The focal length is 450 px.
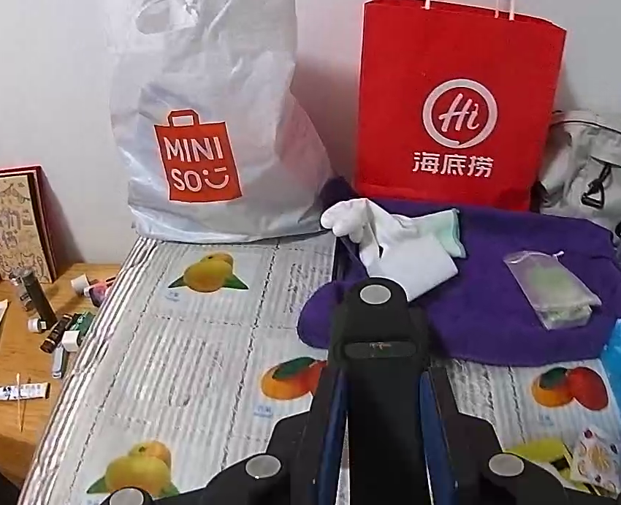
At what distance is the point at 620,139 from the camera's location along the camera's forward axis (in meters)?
0.460

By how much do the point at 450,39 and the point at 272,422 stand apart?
0.414 meters

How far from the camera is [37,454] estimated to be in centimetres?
31.9

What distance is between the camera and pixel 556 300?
1.331 ft

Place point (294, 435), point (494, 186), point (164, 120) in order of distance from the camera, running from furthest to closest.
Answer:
point (494, 186) > point (164, 120) > point (294, 435)

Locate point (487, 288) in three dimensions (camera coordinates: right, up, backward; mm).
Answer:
(193, -39, -464)

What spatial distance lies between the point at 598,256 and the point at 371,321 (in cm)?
46.6

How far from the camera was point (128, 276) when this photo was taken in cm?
50.0

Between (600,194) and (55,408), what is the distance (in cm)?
67.9

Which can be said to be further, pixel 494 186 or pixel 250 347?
pixel 494 186

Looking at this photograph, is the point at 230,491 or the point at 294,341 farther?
the point at 294,341

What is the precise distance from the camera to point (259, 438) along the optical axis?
1.126 ft

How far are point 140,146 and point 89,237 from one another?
399 mm

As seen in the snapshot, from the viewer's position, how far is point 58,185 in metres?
0.716

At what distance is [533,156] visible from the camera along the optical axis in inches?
19.27

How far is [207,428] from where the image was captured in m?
0.351

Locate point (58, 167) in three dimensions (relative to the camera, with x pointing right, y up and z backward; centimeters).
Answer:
(-44.9, 14.9, -69.4)
